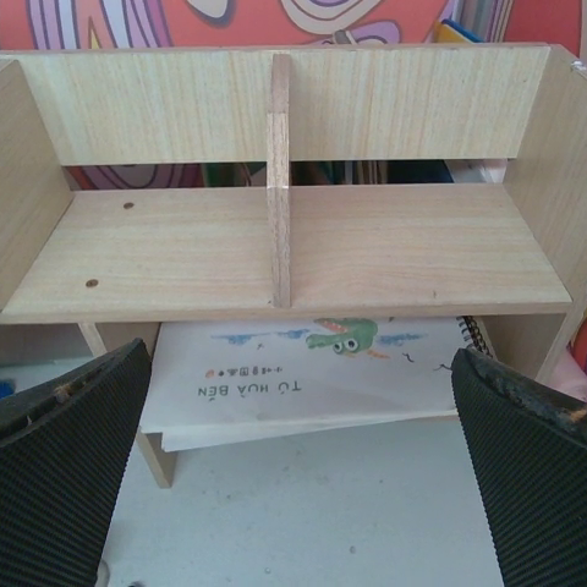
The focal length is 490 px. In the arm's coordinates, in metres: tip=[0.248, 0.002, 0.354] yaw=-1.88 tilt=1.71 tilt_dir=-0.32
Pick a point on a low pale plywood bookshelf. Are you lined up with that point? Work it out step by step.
Low pale plywood bookshelf: pixel (515, 253)
Spot straight below the gripper: (306, 504)
Offset right in the picture ≈ 0.148 m
Offset up in the picture ≈ 0.177 m
Picture right, in the arm's axes = (cos(yaw), sin(yaw)) = (cos(-1.88), sin(-1.88)) = (-0.304, -0.953)
Picture up, in the arm's axes = (-sin(yaw), cos(yaw)) = (0.953, -0.304)
Move = offset right · picture right + offset up · picture up = 0.148 · (-0.304, -0.953) + 0.177 · (0.953, -0.304) = (0.124, -0.195) m
Goal = tip + move = (0.248, 0.002) + (0.124, -0.195) = (0.372, -0.193) m
Distance to move = √(0.124² + (-0.195)²) = 0.231 m
Lined up (within 0.02 m)? 0.231 ≥ 0.02, so no
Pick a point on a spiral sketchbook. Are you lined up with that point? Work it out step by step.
Spiral sketchbook: pixel (231, 382)
Spot straight below the gripper: (306, 504)
Offset right in the picture ≈ -0.064 m
Offset up in the picture ≈ 0.155 m
Picture right, in the arm's axes = (cos(yaw), sin(yaw)) = (cos(-1.88), sin(-1.88)) = (-0.304, -0.953)
Picture up, in the arm's axes = (-sin(yaw), cos(yaw)) = (0.953, -0.304)
Move = offset right · picture right + offset up · picture up = -0.064 · (-0.304, -0.953) + 0.155 · (0.953, -0.304) = (0.167, 0.014) m
Goal = tip + move = (0.248, 0.002) + (0.167, 0.014) = (0.415, 0.016) m
Distance to move = √(0.167² + 0.014²) = 0.168 m
Lined up (within 0.02 m)? 0.168 ≥ 0.02, so no
